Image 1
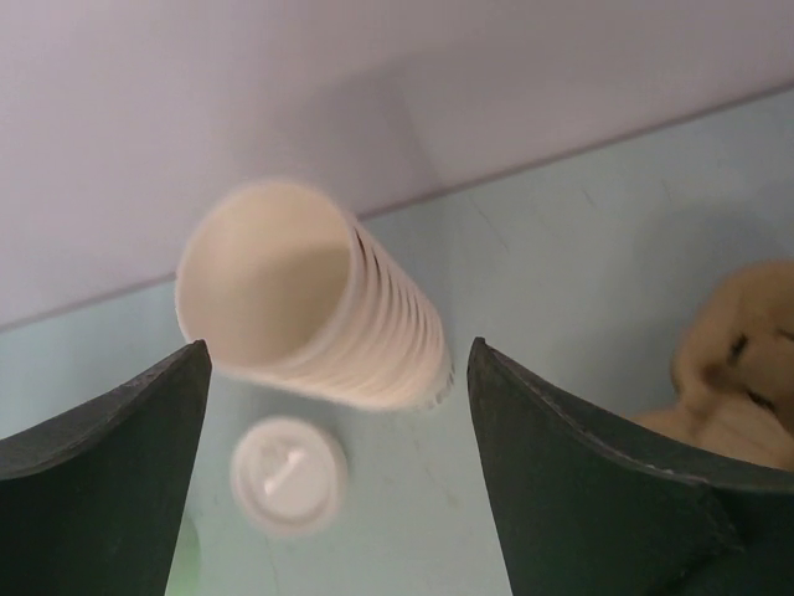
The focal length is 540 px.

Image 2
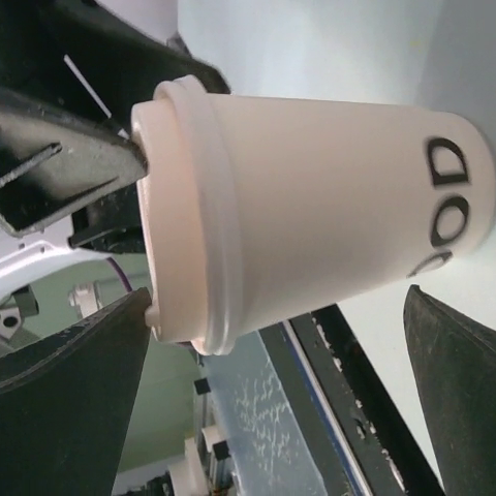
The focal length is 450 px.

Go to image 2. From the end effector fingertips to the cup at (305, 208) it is 3.9 centimeters.
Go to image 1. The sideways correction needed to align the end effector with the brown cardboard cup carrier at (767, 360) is 27.2 centimeters to the right.
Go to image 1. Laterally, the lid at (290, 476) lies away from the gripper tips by 4.1 centimeters to the left.
